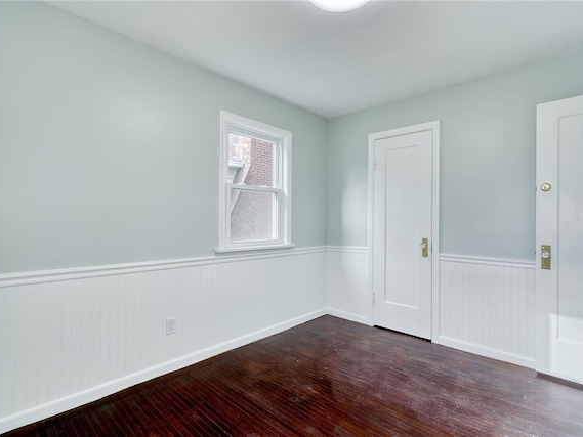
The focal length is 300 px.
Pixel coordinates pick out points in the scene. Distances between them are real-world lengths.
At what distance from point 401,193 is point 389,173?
0.27 m

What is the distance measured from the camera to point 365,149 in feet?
12.0

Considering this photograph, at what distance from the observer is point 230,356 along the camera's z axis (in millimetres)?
2776

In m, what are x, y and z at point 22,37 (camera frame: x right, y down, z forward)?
(-1.63, -1.10, 1.87)

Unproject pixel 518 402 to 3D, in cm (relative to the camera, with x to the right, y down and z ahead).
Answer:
(155, 125, 202)

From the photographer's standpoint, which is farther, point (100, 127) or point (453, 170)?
point (453, 170)

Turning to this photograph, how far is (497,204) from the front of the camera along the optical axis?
107 inches

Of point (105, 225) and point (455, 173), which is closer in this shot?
point (105, 225)

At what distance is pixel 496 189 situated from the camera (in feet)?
8.98

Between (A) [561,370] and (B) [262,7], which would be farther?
(A) [561,370]

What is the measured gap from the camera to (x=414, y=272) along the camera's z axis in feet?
10.6

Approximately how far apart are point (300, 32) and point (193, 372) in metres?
2.75

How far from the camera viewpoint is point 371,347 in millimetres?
2948

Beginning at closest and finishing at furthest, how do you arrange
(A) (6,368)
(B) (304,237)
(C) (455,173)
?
1. (A) (6,368)
2. (C) (455,173)
3. (B) (304,237)

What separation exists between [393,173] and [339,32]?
5.59ft

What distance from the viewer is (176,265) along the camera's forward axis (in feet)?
8.39

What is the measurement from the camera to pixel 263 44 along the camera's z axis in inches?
91.3

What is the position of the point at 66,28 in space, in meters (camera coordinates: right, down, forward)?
(-1.48, -1.25, 2.02)

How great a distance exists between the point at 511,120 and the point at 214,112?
106 inches

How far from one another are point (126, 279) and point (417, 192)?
112 inches

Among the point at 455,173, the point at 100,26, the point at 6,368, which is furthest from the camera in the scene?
the point at 455,173

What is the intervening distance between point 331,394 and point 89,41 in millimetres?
2985

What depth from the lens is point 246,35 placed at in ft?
7.26
